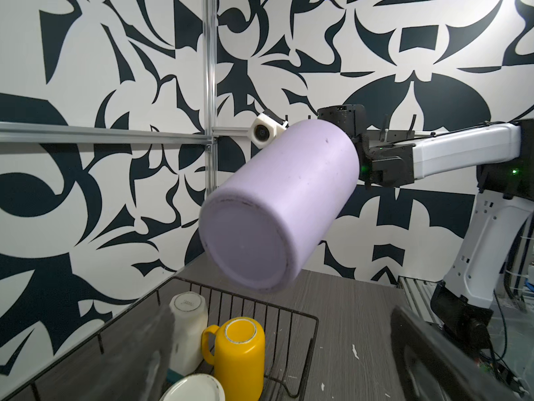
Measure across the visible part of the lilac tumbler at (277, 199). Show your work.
Actual span ~ 13.2 cm
Endpoints: (226, 274), (330, 123)
Apparent span = sqrt((330 - 226)**2 + (274 - 123)**2) = 183 px
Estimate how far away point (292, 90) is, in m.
0.780
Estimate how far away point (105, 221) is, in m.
0.544
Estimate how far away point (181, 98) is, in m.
0.743
